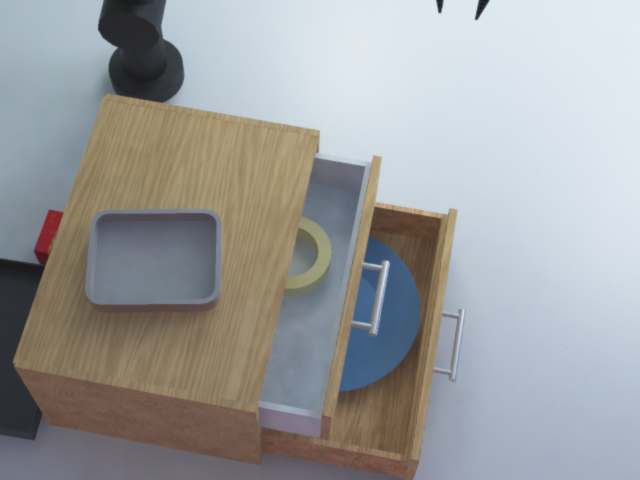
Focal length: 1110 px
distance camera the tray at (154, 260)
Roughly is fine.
5 ft

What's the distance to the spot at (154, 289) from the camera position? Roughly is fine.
5 ft

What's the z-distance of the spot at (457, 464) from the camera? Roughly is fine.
5 ft

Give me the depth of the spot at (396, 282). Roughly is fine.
5 ft

